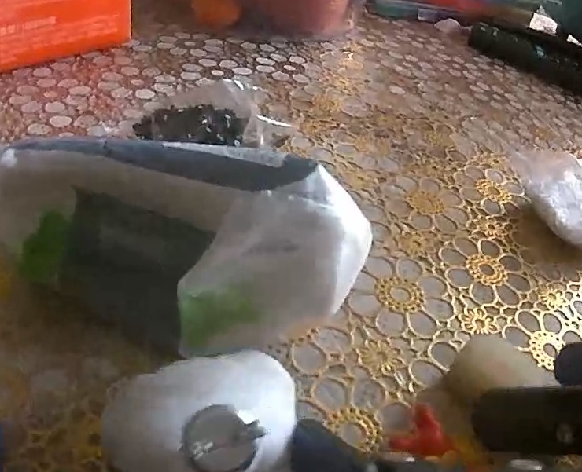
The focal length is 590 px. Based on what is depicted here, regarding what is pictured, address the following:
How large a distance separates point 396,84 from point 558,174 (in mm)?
132

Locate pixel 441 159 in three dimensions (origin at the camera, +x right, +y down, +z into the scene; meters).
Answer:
(0.082, -0.041, 0.308)

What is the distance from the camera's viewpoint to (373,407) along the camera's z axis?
181 mm

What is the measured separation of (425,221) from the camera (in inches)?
10.33

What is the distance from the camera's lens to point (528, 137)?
35.8 cm

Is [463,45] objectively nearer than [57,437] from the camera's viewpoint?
No

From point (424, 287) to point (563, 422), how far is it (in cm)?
9.1

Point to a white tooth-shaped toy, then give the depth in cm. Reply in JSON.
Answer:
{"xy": [204, 448], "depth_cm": 12.9}

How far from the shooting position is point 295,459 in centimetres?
13.1

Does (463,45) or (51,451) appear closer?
(51,451)

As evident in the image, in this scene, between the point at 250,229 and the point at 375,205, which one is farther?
the point at 375,205

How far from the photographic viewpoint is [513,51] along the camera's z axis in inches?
18.02

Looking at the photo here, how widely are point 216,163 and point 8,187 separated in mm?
62

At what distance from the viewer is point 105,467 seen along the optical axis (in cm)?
14.6

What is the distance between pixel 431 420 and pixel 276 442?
0.056 m

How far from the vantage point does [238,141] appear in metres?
0.233

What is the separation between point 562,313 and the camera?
0.234m

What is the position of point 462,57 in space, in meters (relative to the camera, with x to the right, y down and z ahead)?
(0.142, -0.143, 0.444)
